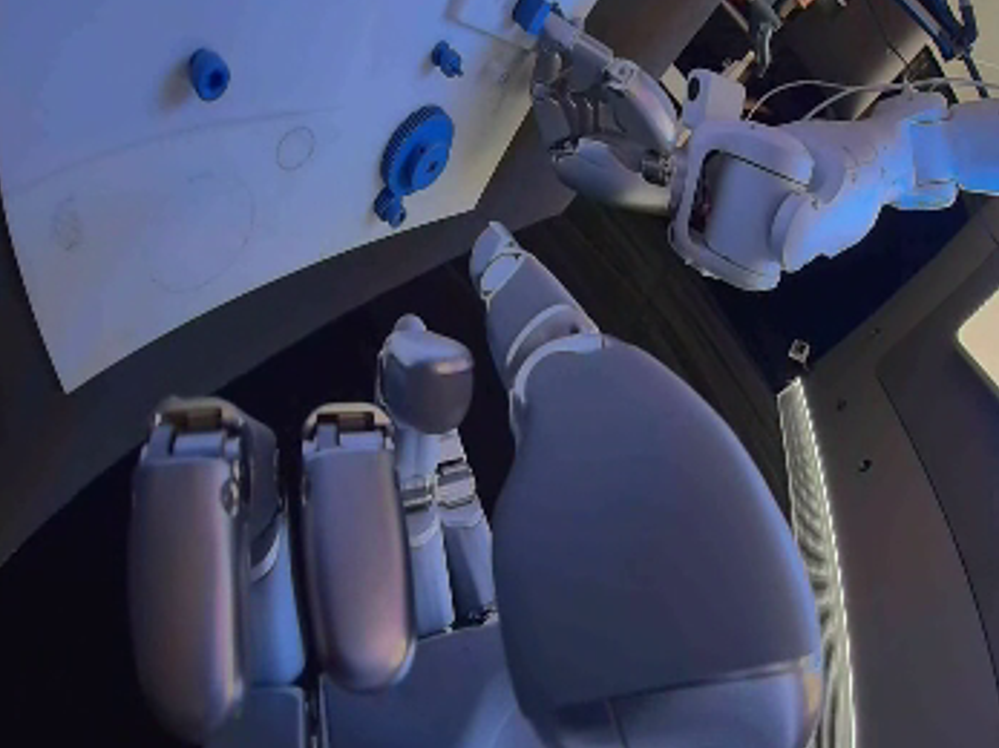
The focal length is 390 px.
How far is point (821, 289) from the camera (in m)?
2.213
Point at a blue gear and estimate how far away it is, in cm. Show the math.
Location: (413, 159)
Endpoints: (374, 210), (445, 116)
Apparent span = √((445 - 374)² + (210 - 116)²) = 118 px
Real span ≈ 7.6 cm
Depth = focal length · real span / apparent span = 390 · 7.6 / 118 = 25.1 cm
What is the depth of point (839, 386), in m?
2.188
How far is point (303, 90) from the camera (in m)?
0.153
